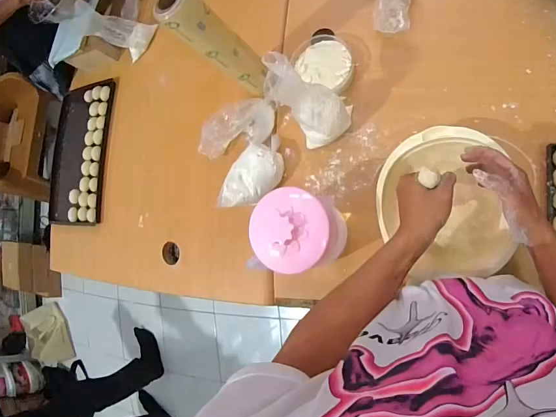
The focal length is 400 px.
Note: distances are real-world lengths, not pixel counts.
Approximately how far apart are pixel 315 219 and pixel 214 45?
1.017 feet

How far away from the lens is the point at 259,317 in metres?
1.56

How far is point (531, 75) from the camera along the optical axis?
0.56m

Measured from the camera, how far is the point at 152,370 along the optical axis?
1617 millimetres

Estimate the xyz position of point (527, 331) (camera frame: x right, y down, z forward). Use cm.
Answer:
(21.5, 12.0, 29.9)

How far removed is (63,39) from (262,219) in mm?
738

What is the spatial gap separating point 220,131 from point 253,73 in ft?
0.44

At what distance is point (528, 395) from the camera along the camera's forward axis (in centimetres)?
21.1

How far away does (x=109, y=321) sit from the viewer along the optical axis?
71.71 inches

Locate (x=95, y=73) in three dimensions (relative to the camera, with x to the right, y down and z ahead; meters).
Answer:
(-0.538, -0.344, 1.002)

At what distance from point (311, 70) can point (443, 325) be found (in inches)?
20.82

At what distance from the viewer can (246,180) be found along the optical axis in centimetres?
70.2

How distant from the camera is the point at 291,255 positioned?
548mm

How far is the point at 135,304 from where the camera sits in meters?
1.78

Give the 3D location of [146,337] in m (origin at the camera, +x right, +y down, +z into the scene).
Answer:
(-0.636, 0.587, 1.715)

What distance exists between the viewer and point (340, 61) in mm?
676
